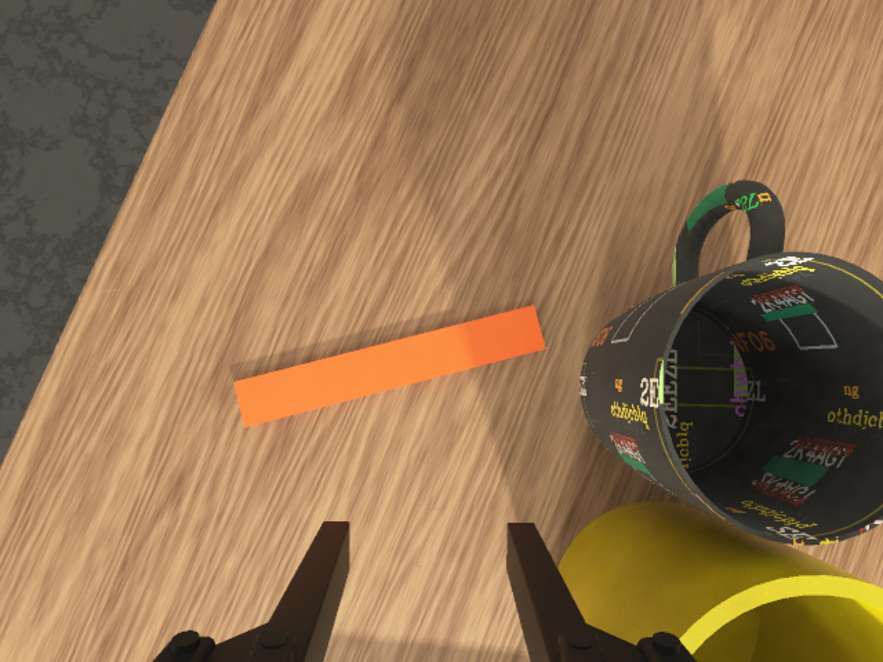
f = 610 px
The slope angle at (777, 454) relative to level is 87 deg.
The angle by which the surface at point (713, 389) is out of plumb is 90 deg.
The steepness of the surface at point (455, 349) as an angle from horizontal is 0 deg.
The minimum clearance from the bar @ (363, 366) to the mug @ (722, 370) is 18 mm.
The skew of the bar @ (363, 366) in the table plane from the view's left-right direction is 15 deg.
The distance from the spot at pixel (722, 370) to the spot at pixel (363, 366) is 157 mm.
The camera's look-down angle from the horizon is 86 deg.
